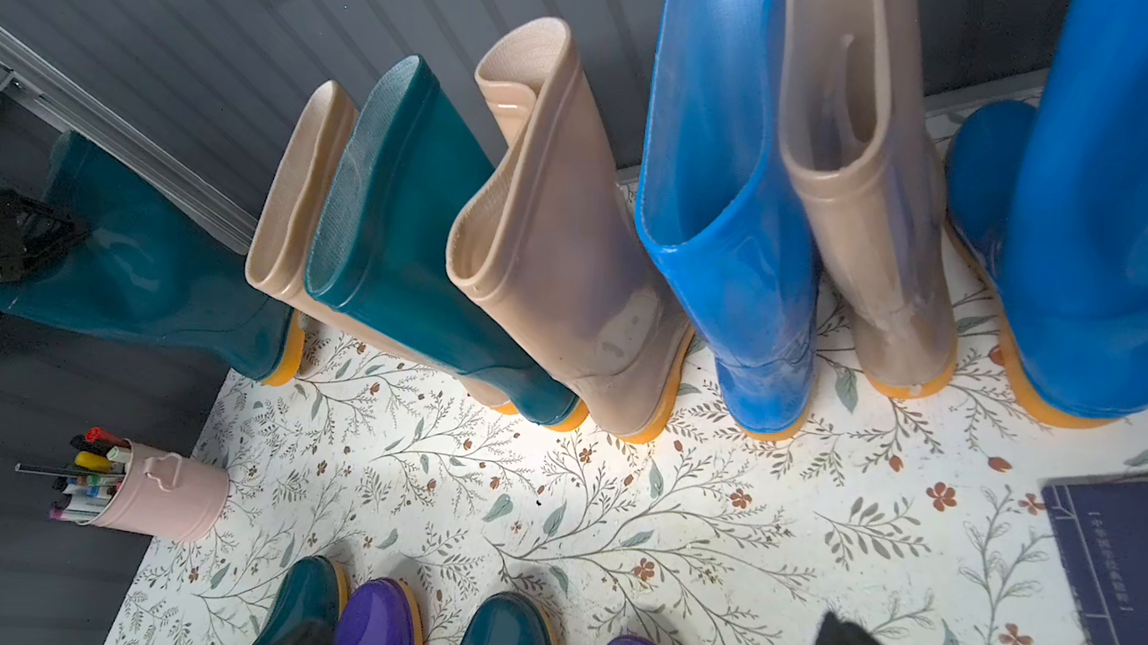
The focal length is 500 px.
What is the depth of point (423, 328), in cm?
30.3
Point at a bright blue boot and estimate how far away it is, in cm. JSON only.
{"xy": [1137, 199], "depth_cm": 22.0}
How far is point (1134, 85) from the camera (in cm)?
20.6
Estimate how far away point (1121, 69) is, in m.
0.207
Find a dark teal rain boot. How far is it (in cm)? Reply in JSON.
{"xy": [150, 283], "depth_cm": 50.5}
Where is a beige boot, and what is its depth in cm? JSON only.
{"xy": [547, 257], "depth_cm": 24.4}
